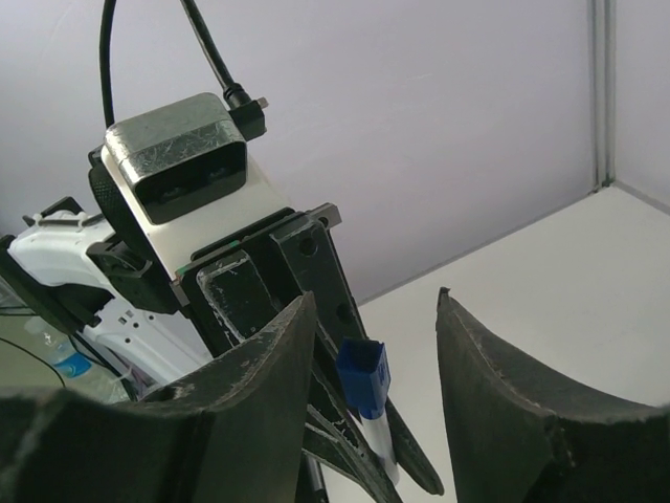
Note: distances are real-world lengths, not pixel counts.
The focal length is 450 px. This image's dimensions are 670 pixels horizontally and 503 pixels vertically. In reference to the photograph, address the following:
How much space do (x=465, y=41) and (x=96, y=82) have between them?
0.54 meters

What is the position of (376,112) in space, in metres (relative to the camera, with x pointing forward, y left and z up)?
(0.737, -0.069, 0.227)

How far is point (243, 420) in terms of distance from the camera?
0.07 meters

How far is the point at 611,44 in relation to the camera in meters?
0.73

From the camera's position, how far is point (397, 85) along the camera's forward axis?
28.40 inches

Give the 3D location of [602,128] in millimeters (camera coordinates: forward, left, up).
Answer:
(822, -518, 239)

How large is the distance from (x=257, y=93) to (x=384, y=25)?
21.7 cm

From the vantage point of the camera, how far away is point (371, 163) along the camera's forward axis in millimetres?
782

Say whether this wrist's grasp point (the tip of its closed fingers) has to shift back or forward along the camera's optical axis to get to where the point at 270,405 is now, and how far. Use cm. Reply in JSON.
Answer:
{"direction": "back", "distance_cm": 6.4}

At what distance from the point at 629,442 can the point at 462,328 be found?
6.9cm

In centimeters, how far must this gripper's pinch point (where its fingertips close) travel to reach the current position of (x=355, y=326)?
5.0

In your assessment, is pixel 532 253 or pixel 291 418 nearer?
pixel 291 418

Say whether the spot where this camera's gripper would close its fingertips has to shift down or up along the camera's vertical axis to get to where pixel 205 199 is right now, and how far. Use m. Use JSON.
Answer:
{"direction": "up", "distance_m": 0.038}

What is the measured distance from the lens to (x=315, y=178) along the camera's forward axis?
0.77 metres

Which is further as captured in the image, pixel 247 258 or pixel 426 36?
pixel 426 36

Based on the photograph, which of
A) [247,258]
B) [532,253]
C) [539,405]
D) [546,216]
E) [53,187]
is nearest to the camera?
[539,405]

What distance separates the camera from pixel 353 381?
0.448 feet

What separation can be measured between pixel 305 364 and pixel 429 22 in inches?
27.36

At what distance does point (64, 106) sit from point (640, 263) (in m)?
0.88

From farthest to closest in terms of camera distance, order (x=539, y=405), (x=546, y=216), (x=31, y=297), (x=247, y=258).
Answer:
1. (x=546, y=216)
2. (x=31, y=297)
3. (x=247, y=258)
4. (x=539, y=405)

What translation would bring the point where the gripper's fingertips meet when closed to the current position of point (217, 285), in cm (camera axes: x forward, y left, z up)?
(2.9, 5.8, 0.4)

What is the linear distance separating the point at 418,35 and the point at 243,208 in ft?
1.99

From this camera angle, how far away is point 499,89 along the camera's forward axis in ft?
2.50

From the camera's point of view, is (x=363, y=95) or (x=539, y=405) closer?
(x=539, y=405)

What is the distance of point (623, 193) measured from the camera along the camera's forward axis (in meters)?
0.82

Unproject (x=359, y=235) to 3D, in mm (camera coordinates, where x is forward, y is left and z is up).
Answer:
(848, -48, 30)

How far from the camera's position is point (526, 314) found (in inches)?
27.05
